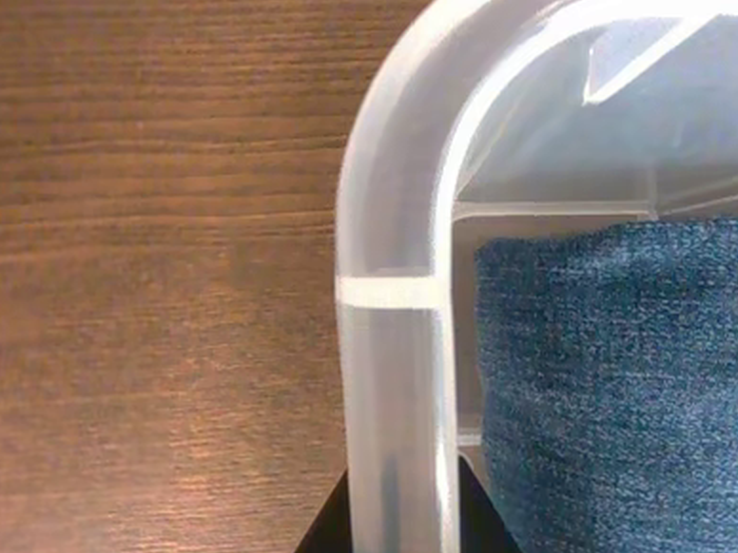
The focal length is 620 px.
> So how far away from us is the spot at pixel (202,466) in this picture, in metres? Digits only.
0.200
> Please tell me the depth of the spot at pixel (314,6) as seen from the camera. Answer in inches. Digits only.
7.8
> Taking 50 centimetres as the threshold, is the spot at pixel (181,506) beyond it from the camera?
No.
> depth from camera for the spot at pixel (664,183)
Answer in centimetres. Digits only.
18.6
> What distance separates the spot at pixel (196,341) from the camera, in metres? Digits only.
0.199
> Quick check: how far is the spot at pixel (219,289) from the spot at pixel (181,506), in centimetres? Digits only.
6.9
